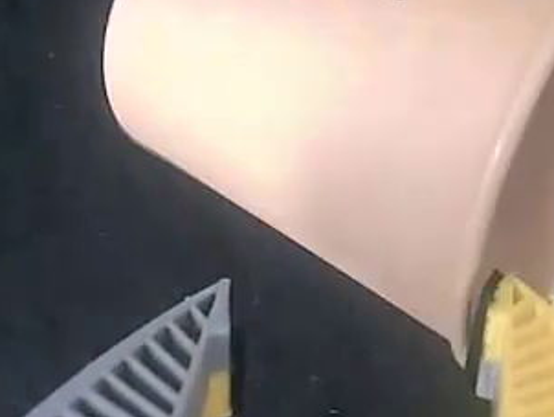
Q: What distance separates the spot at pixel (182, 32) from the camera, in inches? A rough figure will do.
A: ~6 in
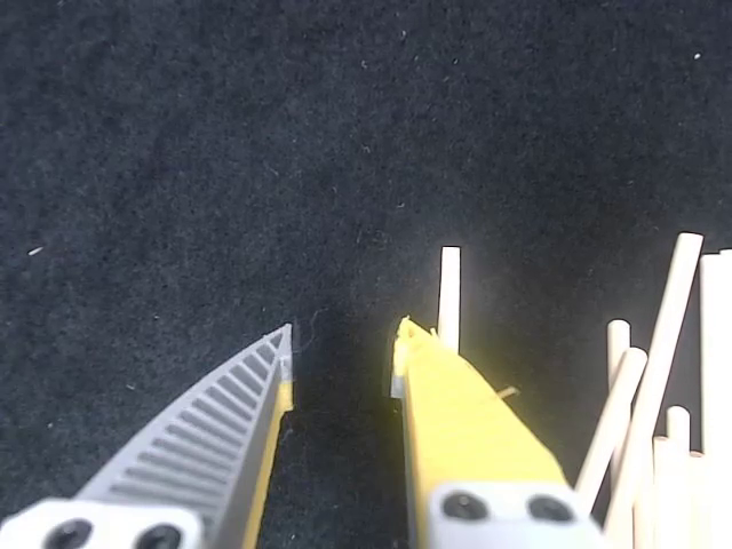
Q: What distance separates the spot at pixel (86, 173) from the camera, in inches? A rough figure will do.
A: ~5 in
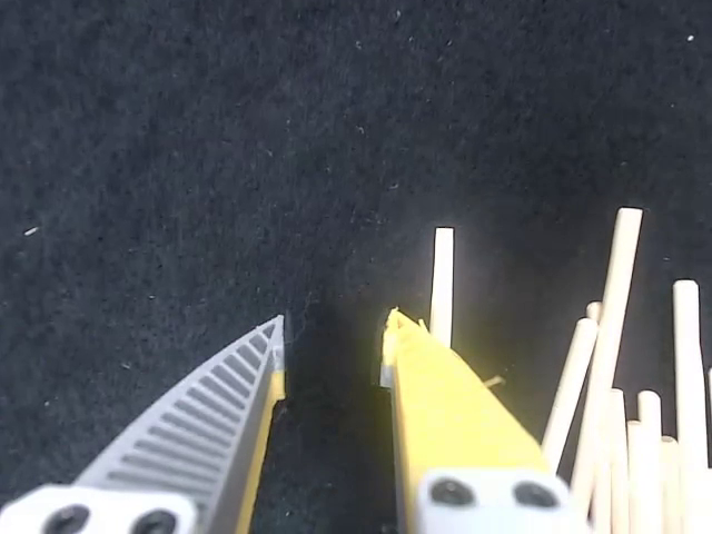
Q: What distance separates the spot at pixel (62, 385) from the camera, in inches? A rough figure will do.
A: ~5 in
